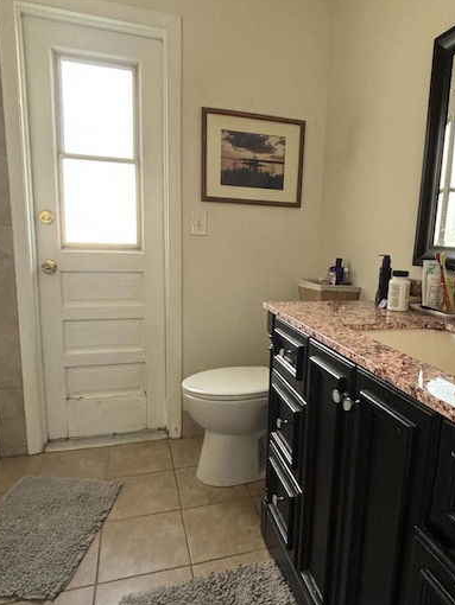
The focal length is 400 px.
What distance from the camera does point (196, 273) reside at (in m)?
2.16

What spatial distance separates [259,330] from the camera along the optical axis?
228 cm

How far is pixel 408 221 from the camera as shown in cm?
150

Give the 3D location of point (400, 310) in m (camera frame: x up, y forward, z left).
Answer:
(-0.03, 1.35, -0.61)

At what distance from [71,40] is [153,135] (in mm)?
516

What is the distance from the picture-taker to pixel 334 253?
208 centimetres

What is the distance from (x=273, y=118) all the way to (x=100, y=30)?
887 mm

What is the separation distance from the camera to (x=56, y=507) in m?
1.73

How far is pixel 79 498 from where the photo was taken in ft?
5.83

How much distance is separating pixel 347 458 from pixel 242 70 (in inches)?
75.3

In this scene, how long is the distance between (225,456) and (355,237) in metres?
1.19

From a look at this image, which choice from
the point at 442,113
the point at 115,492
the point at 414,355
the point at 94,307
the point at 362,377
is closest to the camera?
the point at 362,377

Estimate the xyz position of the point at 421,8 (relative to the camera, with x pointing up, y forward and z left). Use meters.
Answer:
(1.06, 1.40, -0.70)

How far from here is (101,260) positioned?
212cm

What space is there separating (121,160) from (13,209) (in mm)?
541

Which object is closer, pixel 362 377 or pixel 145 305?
pixel 362 377

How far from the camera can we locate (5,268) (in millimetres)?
1994

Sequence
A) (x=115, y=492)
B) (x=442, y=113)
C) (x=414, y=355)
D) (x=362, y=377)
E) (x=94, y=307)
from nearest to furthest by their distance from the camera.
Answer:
(x=362, y=377)
(x=414, y=355)
(x=442, y=113)
(x=115, y=492)
(x=94, y=307)

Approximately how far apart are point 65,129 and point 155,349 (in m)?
1.16

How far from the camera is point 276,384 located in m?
1.39

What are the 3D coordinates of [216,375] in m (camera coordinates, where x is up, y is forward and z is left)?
(-0.34, 1.88, 0.04)

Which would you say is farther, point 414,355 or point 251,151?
point 251,151
